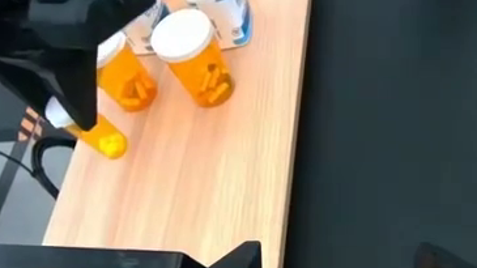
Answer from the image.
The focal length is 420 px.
The estimated depth of the white cap at pixel (182, 33) from the camera is 30.3 centimetres.
The white cap at pixel (182, 33) is roughly 4.6 centimetres across.
